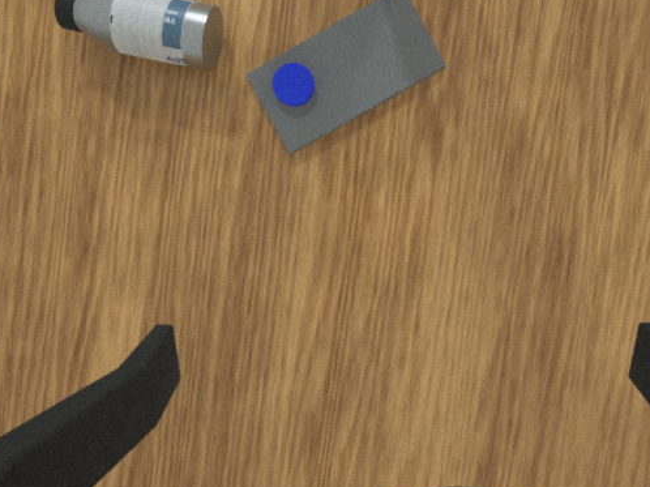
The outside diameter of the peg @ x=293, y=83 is 1.3 in.
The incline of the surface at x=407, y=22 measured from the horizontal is 0°.
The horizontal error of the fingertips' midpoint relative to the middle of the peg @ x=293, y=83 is 5.7 in.
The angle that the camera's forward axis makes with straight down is 6°.
